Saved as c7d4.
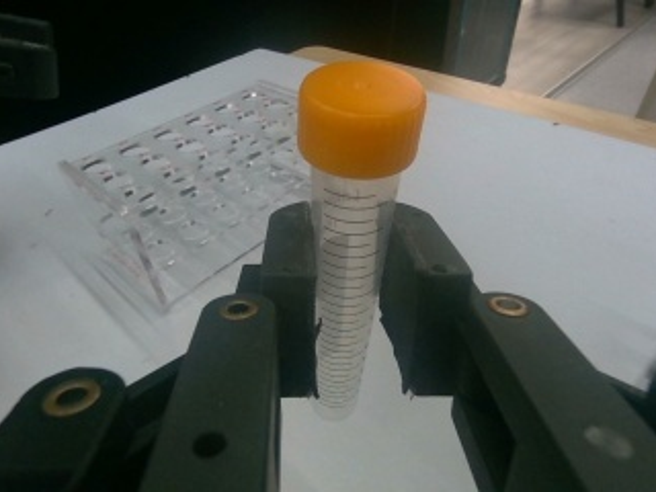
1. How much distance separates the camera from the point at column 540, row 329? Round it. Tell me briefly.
3 inches, roughly.
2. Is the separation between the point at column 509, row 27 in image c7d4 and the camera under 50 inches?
No
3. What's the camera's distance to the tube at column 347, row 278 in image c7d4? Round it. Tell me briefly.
Depth: 4 inches.
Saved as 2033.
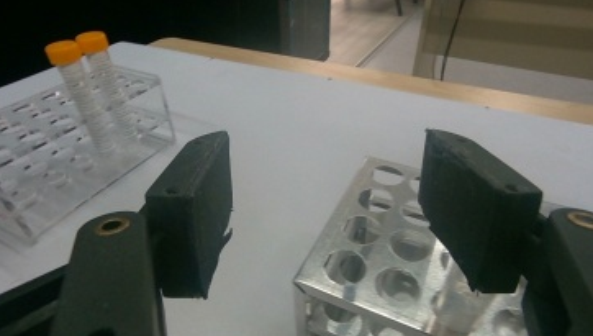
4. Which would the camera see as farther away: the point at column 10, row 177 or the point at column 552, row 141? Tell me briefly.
The point at column 552, row 141 is further.
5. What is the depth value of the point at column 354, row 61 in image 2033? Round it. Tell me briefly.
93 inches, roughly.
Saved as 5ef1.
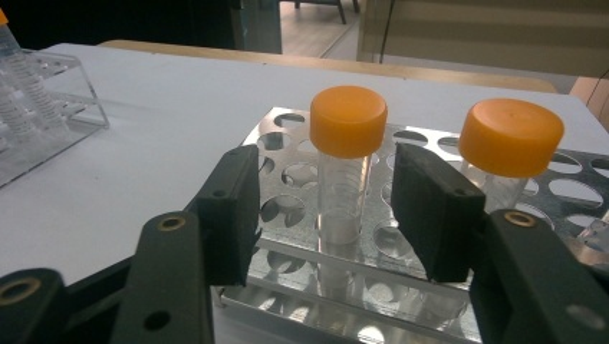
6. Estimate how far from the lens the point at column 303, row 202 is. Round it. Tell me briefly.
It's 5 inches away.
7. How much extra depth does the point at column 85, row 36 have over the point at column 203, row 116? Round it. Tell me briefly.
32 inches farther.
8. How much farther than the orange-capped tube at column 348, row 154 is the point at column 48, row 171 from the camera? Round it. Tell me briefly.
Depth difference is 8 inches.
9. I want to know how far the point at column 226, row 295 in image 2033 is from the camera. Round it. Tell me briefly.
Maybe 9 inches.
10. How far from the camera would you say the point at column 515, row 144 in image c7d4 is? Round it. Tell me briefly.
The point at column 515, row 144 in image c7d4 sits about 15 inches away.
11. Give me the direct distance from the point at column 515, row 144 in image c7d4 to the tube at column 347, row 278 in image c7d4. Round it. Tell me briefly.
approx 14 inches
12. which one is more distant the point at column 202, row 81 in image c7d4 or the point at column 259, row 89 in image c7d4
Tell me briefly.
The point at column 202, row 81 in image c7d4 sits farther back.
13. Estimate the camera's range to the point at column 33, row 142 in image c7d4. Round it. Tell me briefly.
Close to 17 inches.
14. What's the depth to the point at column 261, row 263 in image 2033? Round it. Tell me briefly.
Depth: 10 inches.
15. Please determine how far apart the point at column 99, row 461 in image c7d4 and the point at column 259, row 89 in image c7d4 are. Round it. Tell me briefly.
My estimate is 12 inches.
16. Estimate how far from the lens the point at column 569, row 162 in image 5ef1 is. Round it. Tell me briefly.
I'd estimate 6 inches.
